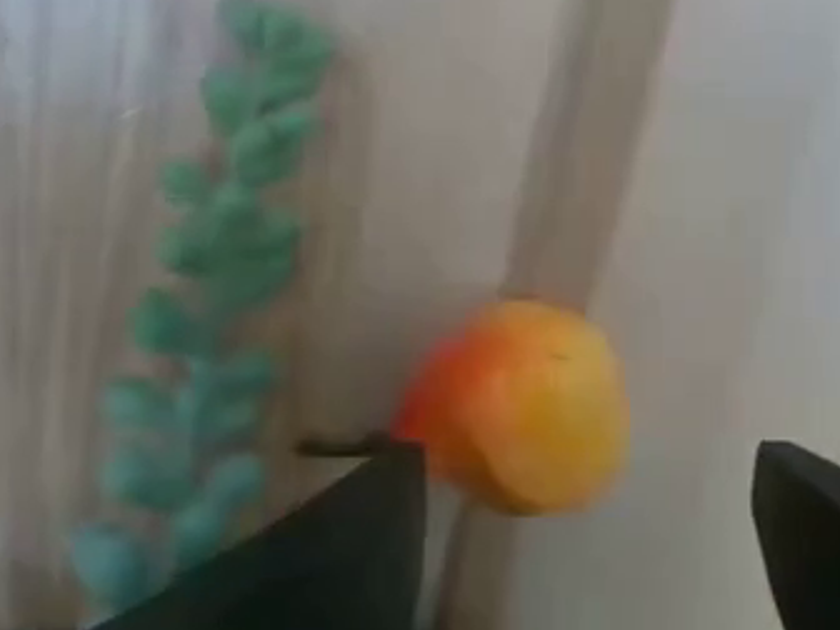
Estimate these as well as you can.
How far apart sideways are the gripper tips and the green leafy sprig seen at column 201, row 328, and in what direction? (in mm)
Left by 60 millimeters.
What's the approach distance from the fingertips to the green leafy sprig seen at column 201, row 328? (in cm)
1.8 centimeters.
